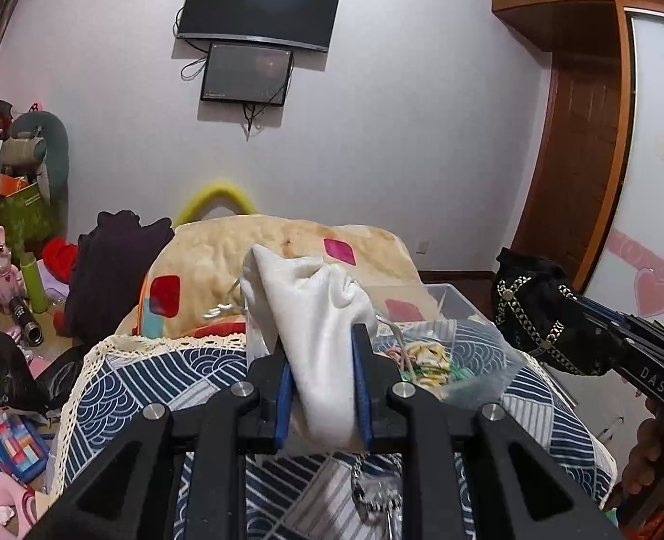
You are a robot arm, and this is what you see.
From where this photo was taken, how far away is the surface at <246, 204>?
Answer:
142.6 cm
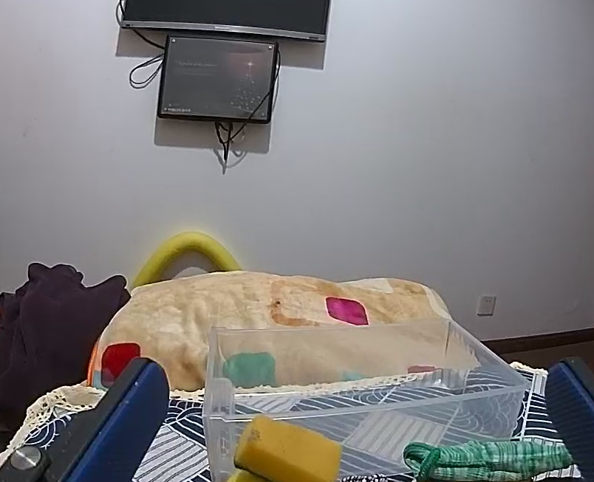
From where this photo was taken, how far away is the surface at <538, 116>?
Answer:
177.4 cm
